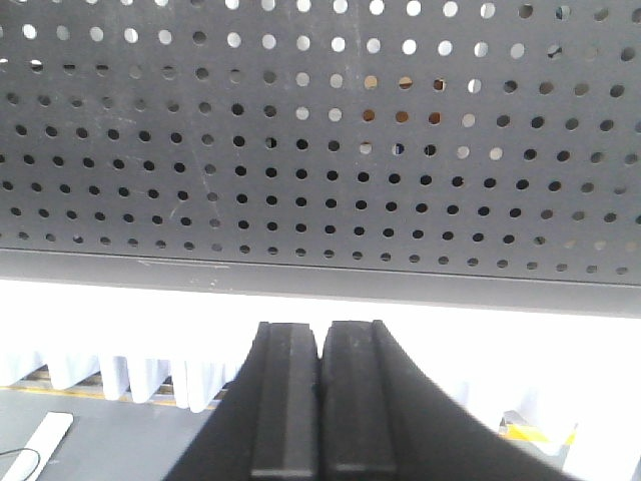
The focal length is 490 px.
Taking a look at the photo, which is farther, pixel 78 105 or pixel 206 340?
pixel 206 340

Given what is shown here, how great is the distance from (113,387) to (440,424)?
1354 millimetres

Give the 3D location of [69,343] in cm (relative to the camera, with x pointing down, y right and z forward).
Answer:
(6.7, -14.1, 28.4)

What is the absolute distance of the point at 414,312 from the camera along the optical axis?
28.2 centimetres

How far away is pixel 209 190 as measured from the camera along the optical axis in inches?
10.33

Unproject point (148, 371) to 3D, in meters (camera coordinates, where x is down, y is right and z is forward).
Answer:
(0.360, -0.420, 1.234)

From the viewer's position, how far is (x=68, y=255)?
0.29 m

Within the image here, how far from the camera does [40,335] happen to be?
0.925ft

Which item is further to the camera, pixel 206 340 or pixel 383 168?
pixel 206 340

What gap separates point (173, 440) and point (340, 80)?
1.18 m

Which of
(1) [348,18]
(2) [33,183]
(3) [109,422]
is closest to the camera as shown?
(1) [348,18]

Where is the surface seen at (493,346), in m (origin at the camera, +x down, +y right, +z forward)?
(0.067, 0.096, 0.274)

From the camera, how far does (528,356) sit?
0.892 ft

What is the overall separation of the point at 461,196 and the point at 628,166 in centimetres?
7.9

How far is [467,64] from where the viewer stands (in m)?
0.22

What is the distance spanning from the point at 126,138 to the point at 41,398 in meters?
1.31

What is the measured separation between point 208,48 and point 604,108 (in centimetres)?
18.4

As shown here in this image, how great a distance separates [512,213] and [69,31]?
9.20 inches

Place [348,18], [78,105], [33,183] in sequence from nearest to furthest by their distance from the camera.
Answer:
[348,18], [78,105], [33,183]

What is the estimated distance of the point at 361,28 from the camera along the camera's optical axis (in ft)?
0.73

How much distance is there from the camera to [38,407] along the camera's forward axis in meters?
1.27

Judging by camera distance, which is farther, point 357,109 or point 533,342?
point 533,342

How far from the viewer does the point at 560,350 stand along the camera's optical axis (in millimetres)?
273
